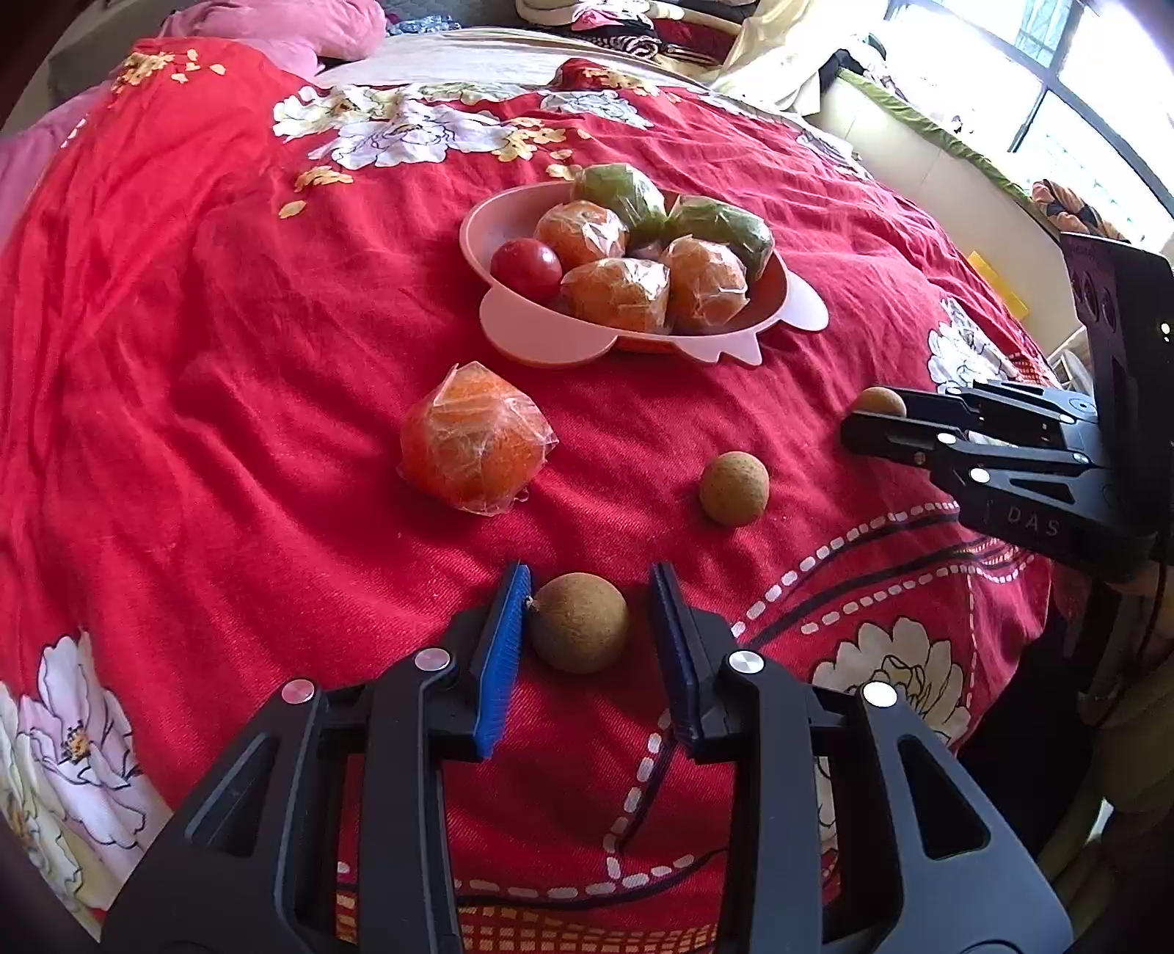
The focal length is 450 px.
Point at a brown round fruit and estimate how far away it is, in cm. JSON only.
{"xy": [579, 623], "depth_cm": 10.2}
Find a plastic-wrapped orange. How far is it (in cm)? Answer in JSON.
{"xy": [473, 448], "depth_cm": 10.7}
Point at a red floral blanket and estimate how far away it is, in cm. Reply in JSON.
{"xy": [219, 330], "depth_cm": 13.3}
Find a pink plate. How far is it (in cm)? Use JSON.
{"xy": [543, 338], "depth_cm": 14.1}
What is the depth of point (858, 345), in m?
0.192
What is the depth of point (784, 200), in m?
0.265
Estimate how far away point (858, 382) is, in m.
0.185
